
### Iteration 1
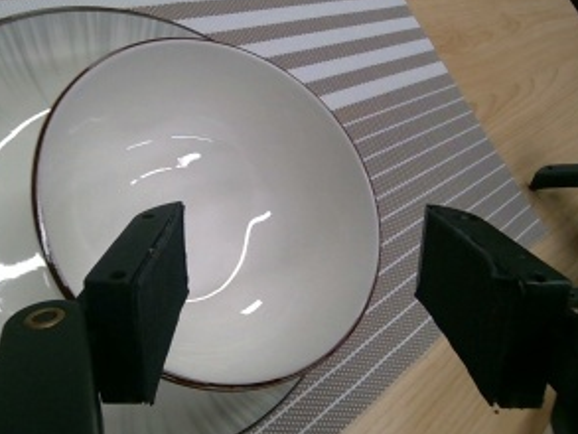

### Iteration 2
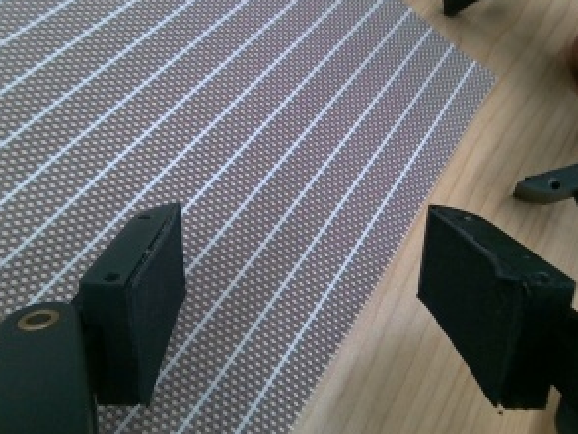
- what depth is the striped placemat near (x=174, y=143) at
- Its depth is about 5.3 inches.
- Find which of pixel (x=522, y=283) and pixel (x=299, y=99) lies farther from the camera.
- Pixel (x=299, y=99), by depth.
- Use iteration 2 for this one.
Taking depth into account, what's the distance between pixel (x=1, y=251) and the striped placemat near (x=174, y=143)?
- Straight line: 2.3 inches.
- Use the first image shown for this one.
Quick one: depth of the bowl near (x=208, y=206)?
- 7.8 inches, roughly.
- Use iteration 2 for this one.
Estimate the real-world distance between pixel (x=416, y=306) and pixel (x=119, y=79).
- They're about 4.9 inches apart.
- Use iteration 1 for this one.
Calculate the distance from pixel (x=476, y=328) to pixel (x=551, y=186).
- About 12.8 inches apart.
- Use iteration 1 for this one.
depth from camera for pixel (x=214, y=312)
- It's roughly 7.2 inches from the lens.
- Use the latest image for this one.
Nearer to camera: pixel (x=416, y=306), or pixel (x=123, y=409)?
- Pixel (x=123, y=409) is nearer.
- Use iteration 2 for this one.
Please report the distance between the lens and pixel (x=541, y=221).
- Roughly 7.2 inches.
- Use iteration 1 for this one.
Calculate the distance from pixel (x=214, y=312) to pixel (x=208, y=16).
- The distance is about 6.8 inches.
